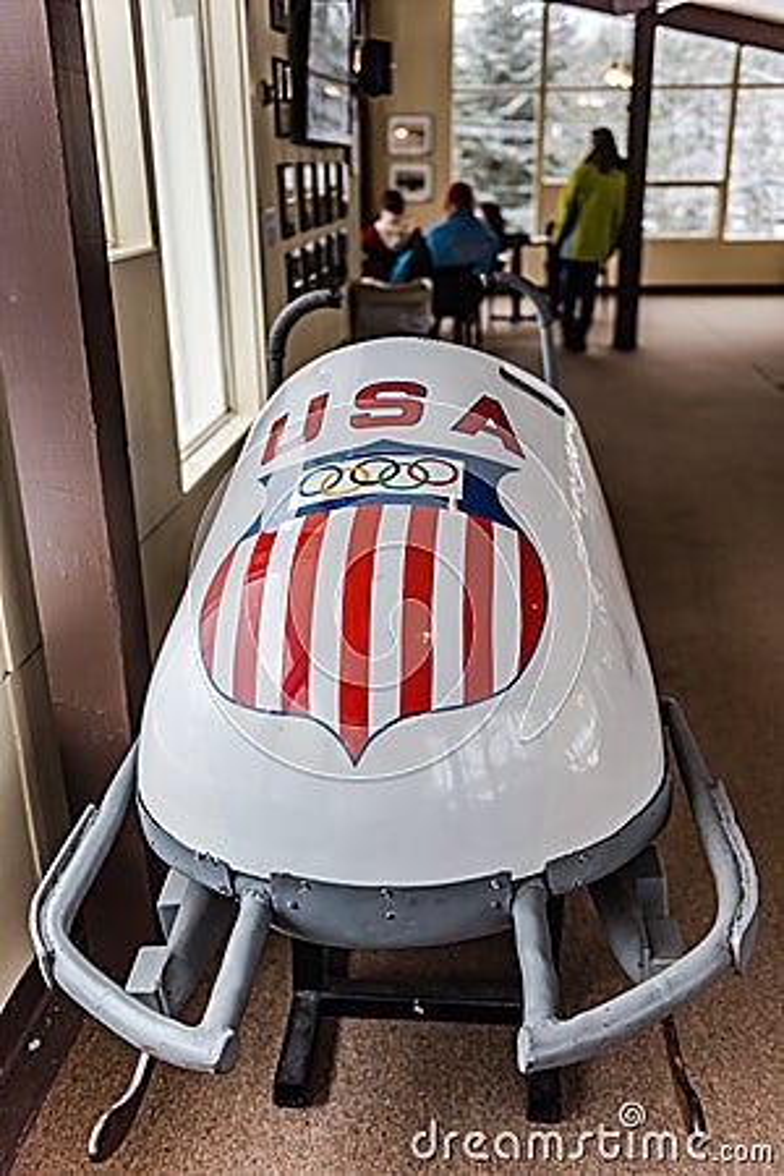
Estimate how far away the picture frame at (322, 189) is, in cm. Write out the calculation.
Endpoints: (323, 162), (323, 224)
Physical size ≈ 27.7 cm
Size in the image = 224 - 162 = 62 px
Focal length ≈ 1070 px
Depth = focal length × physical size / size in the image = 1070 × 27.7 / 62 = 478.0 cm
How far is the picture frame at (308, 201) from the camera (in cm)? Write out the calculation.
Endpoints: (306, 162), (308, 230)
Physical size ≈ 28.1 cm
Size in the image = √((308 - 306)² + (230 - 162)²) = 68 px
Depth = focal length × physical size / size in the image = 1070 × 28.1 / 68 = 442.2 cm
